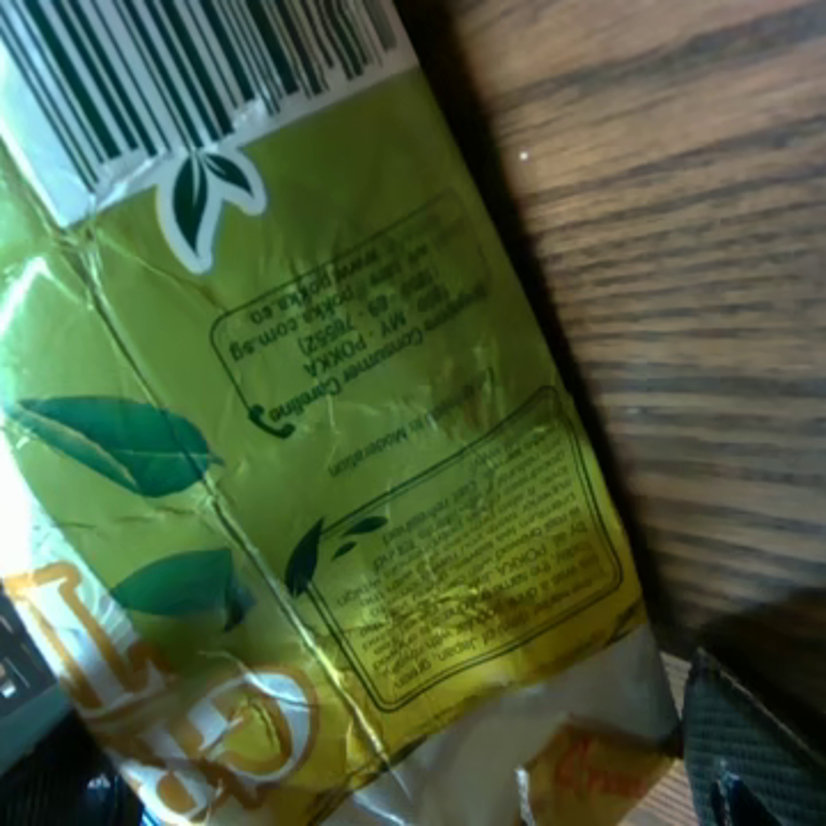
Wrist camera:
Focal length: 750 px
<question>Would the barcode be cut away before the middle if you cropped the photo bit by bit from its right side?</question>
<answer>no</answer>
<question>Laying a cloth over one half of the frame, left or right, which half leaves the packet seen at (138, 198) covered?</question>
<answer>left</answer>
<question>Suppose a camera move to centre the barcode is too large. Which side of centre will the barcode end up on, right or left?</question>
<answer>right</answer>
